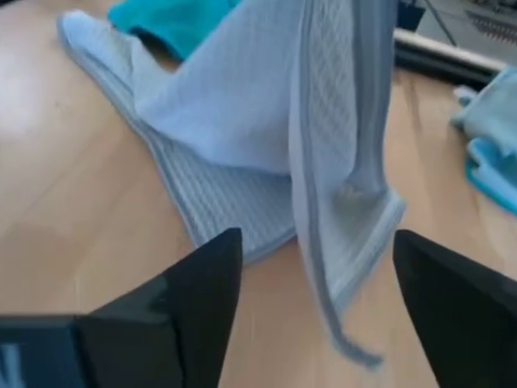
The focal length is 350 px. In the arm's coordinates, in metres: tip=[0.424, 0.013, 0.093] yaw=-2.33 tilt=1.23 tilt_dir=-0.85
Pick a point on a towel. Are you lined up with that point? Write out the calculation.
Towel: pixel (511, 119)
Spot straight below the gripper: (250, 378)
Offset right in the image ~ 0.245 m
Offset up in the image ~ 0.253 m
Image right, in the arm's axes = (cos(yaw), sin(yaw)) = (cos(-2.33), sin(-2.33)) = (-0.688, -0.725)
Image up, in the arm's axes = (-sin(yaw), cos(yaw)) = (0.725, -0.688)
Move = offset right * image right + offset up * image up = 0.245 * (-0.688, -0.725) + 0.253 * (0.725, -0.688) = (0.015, -0.352) m
New position = tip + move = (0.424, 0.013) + (0.015, -0.352) = (0.439, -0.339) m
Length of the move = sqrt(0.015**2 + (-0.352)**2) = 0.352 m
Lined up (within 0.02 m)? 0.352 >= 0.02, so no
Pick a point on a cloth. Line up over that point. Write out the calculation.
Cloth: pixel (178, 21)
Spot straight below the gripper: (250, 378)
Offset right in the image ~ -0.110 m
Offset up in the image ~ 0.327 m
Image right, in the arm's axes = (cos(yaw), sin(yaw)) = (cos(-2.33), sin(-2.33)) = (-0.688, -0.725)
Image up, in the arm's axes = (-sin(yaw), cos(yaw)) = (0.725, -0.688)
Move = offset right * image right + offset up * image up = -0.110 * (-0.688, -0.725) + 0.327 * (0.725, -0.688) = (0.313, -0.145) m
New position = tip + move = (0.424, 0.013) + (0.313, -0.145) = (0.737, -0.132) m
Length of the move = sqrt(0.313**2 + (-0.145)**2) = 0.345 m
Lined up before the move (within 0.02 m)? 0.345 >= 0.02, so no
